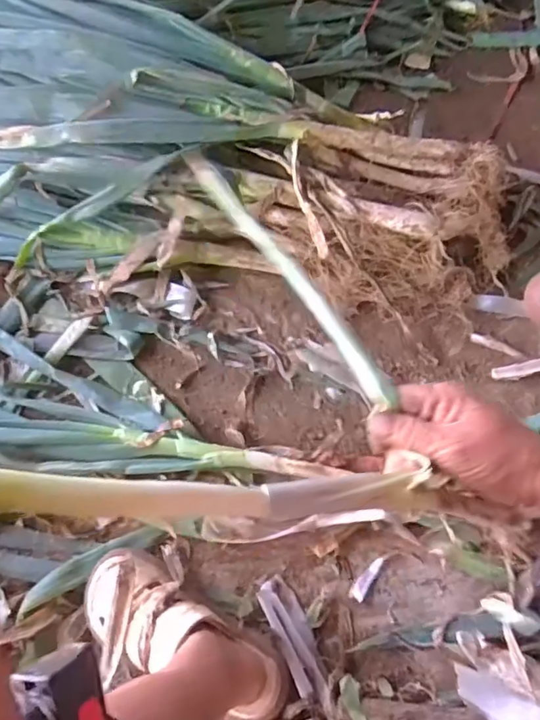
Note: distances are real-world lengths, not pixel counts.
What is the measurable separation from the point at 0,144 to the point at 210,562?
2.190 ft

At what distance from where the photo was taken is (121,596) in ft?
1.908

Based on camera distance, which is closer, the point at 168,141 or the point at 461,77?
the point at 168,141

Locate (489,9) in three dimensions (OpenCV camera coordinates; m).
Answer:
(0.467, -0.745, 1.116)

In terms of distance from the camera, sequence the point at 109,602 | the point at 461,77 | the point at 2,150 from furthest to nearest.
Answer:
the point at 461,77, the point at 2,150, the point at 109,602

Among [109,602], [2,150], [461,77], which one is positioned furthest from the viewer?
[461,77]

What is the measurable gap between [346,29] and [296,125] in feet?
1.259

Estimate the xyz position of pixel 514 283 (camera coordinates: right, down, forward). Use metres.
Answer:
(0.391, -0.122, 0.838)

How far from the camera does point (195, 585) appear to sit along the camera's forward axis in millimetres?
650

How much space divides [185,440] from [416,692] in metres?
0.407

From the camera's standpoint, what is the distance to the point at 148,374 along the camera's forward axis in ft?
2.559

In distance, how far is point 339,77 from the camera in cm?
103.6

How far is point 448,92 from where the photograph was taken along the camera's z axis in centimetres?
103.2

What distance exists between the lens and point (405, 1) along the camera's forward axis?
3.472ft

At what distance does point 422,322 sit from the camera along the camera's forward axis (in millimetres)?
821

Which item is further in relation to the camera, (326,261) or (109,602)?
(326,261)

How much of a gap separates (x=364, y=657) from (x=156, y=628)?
0.853ft

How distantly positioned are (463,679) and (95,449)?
52.4 centimetres

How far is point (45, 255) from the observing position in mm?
816

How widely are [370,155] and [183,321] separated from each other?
1.310 ft

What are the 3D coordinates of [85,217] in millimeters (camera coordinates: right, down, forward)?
(-274, -212, 780)

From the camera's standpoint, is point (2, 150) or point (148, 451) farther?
point (2, 150)

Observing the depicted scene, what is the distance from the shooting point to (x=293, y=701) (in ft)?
1.957
